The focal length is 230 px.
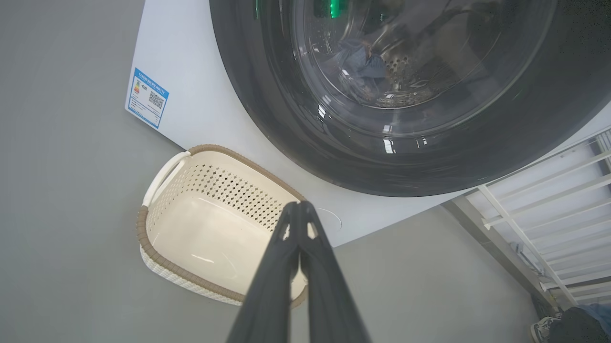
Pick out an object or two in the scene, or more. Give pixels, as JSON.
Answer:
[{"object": "drum", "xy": [406, 66]}]

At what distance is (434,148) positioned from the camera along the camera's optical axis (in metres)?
0.332

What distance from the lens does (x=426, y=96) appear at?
34.6cm

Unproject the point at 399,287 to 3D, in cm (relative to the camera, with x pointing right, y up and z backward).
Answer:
(28.6, -37.2, -70.0)

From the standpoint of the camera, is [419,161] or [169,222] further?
[169,222]

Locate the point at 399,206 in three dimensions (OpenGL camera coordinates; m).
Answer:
(0.187, -0.083, -0.465)

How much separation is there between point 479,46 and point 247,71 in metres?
0.290

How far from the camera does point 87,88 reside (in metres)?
0.438

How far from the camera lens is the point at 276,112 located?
1.103 feet

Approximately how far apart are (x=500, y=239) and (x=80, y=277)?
1759 mm

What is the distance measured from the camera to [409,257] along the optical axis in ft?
2.667

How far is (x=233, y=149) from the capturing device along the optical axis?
45.1 centimetres

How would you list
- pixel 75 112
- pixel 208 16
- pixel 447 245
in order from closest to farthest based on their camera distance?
pixel 208 16 → pixel 75 112 → pixel 447 245

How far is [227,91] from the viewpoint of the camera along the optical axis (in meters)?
0.371

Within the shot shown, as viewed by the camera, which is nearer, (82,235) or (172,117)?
(82,235)

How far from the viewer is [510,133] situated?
28.7 cm

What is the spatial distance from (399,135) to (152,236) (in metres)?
0.432

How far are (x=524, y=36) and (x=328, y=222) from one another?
0.455m
